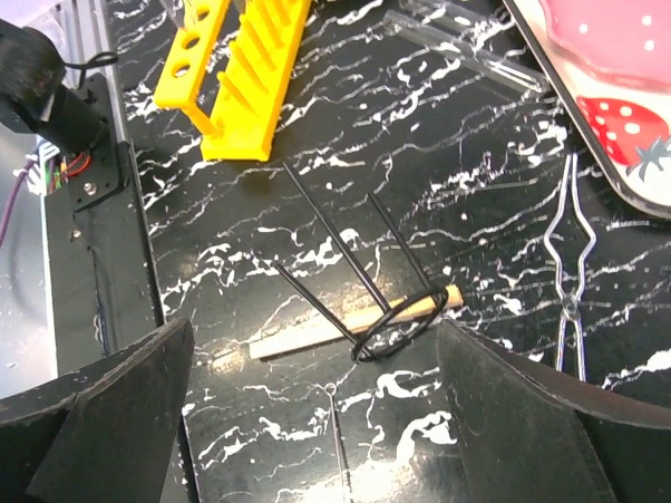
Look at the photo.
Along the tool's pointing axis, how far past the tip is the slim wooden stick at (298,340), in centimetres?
Estimated 10.8 cm.
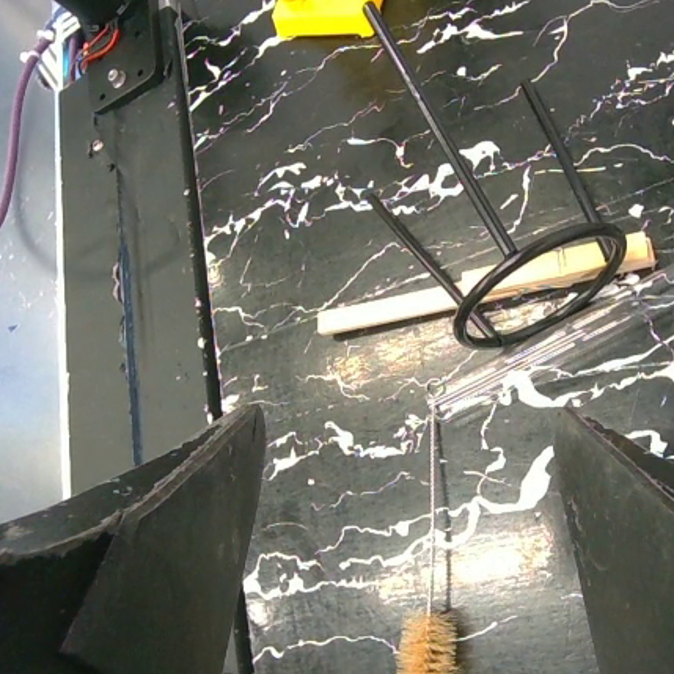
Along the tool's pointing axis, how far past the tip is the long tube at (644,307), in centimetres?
Estimated 11.3 cm.
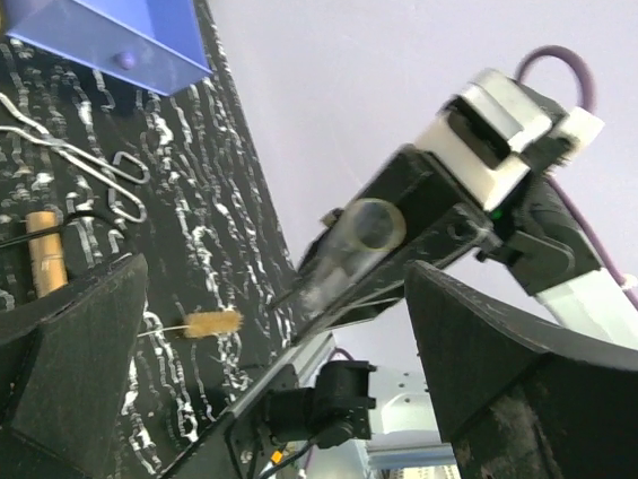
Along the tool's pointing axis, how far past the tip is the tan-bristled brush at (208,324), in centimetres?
Estimated 14.6 cm.
